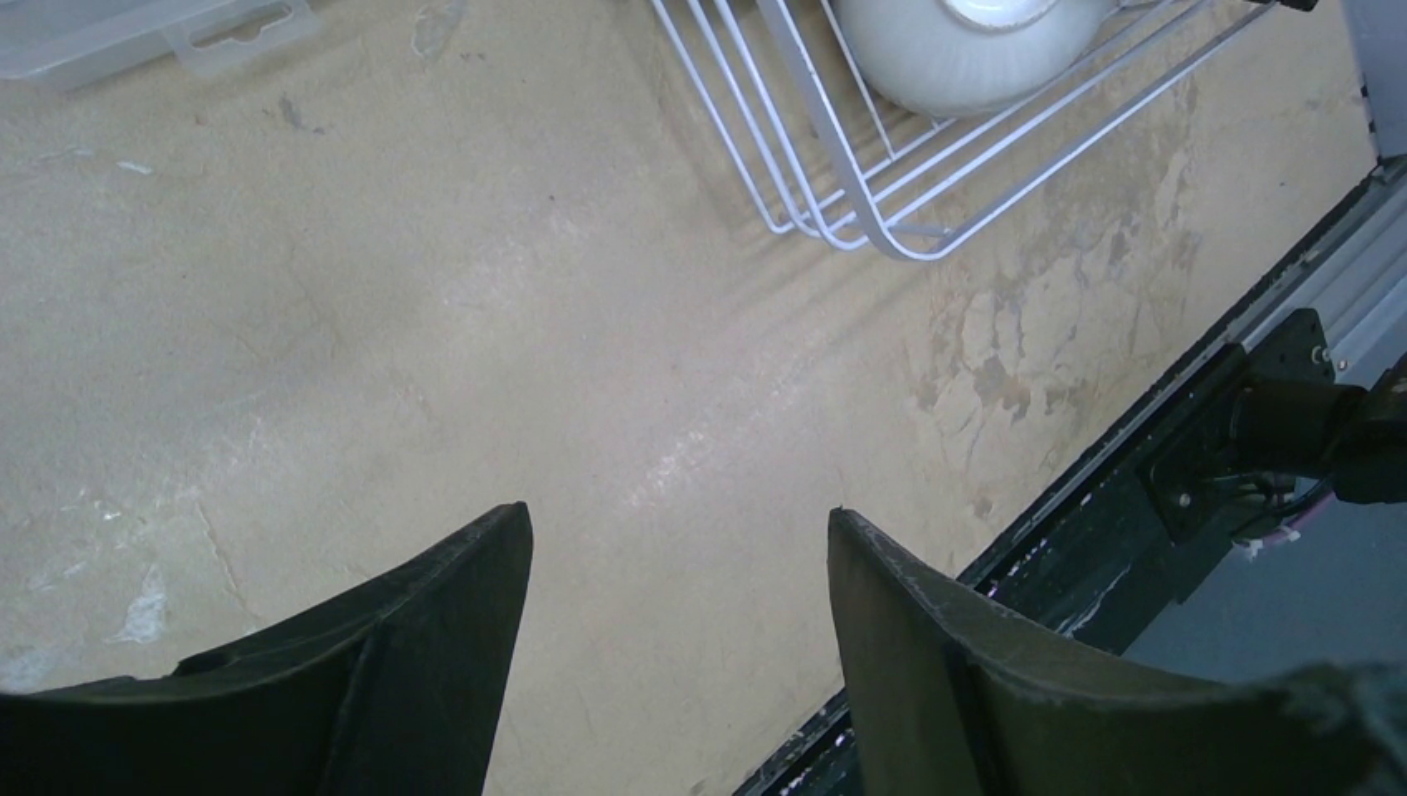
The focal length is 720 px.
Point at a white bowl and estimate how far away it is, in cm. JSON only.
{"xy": [954, 57], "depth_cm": 28.3}
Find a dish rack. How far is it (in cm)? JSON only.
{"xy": [851, 166], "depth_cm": 23.2}
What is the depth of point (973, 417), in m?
0.410
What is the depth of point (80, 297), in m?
0.243
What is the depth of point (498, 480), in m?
0.307
